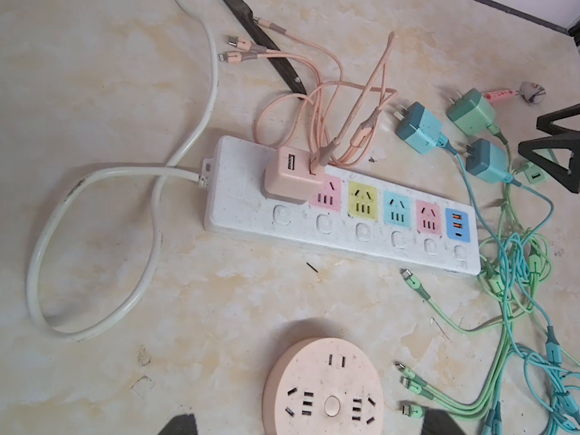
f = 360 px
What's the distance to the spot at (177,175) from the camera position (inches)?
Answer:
12.0 in
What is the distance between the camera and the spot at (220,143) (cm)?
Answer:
31.1 cm
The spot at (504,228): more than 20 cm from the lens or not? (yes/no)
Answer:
yes
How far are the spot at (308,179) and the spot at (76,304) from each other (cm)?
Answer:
19.0 cm
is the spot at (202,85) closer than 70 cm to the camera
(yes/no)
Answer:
yes
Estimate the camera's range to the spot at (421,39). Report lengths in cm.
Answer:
51.2 cm
